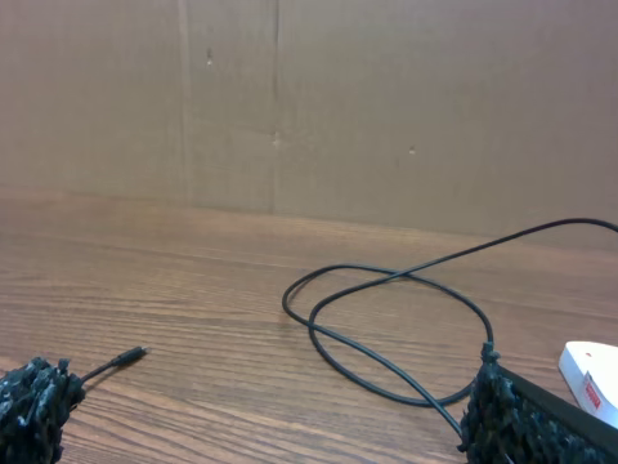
Depth to the spot at pixel column 563, row 166, please. I need it in m. Digits only.
0.567
Measured from the camera, is the spot at pixel column 259, row 172 farther than the spot at pixel column 547, row 76?
Yep.
dist the spot at pixel column 563, row 166 to the spot at pixel column 198, row 290? I need it in m. Digits only.
0.486
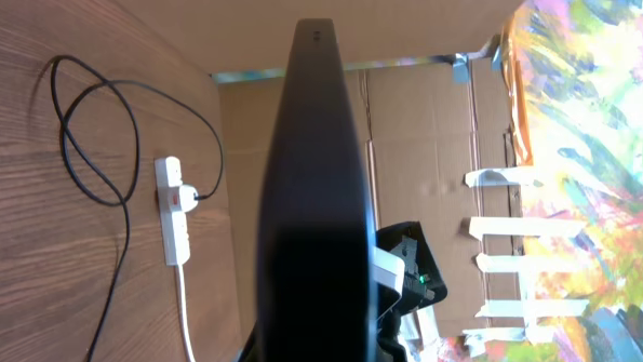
Depth to the spot at pixel column 162, row 178, please. I need it in m. Digits only.
0.657
Measured from the camera, is the spot at pixel column 118, row 358 farther than the spot at pixel column 503, row 80?
Nope.
dist the spot at pixel column 118, row 358 to the spot at pixel column 246, row 115? I need it in m. Digits only.
0.736
